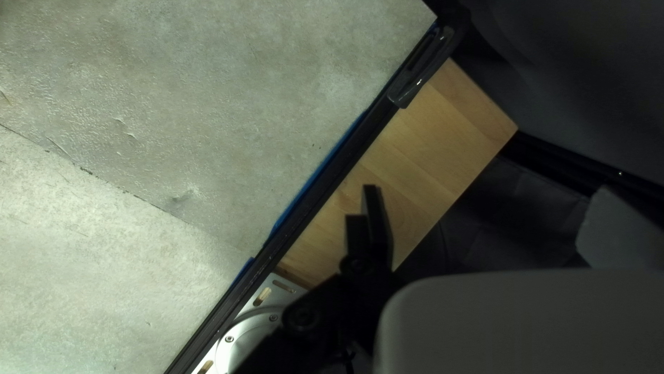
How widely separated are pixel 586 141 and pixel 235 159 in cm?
33.4

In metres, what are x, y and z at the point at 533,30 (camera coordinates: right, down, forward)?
(0.157, -0.121, 0.286)

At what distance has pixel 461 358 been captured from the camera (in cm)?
6.5

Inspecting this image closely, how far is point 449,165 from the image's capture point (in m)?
0.410

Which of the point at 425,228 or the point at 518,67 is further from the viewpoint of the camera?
the point at 425,228

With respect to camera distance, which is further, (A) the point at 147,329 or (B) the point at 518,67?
(A) the point at 147,329

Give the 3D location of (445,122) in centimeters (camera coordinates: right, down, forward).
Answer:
(12.0, -6.8, 39.0)

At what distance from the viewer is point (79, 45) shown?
297 mm

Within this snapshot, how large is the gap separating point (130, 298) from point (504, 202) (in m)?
1.211

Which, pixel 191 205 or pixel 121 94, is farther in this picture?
pixel 191 205

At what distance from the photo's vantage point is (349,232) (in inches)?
5.10

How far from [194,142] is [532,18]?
0.981ft

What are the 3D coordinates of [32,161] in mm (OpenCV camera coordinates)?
(-262, -22, 322)

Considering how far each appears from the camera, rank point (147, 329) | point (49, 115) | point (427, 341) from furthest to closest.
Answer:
point (147, 329)
point (49, 115)
point (427, 341)

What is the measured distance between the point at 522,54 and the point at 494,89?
0.064m

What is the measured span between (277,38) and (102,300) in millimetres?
320

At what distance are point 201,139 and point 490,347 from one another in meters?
0.325

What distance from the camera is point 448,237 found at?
53.69 inches

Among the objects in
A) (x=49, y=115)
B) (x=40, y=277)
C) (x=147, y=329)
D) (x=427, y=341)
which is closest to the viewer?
(x=427, y=341)

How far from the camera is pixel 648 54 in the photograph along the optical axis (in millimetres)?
229

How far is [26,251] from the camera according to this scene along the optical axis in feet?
1.147

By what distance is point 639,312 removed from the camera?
0.071m

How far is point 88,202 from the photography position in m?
0.344
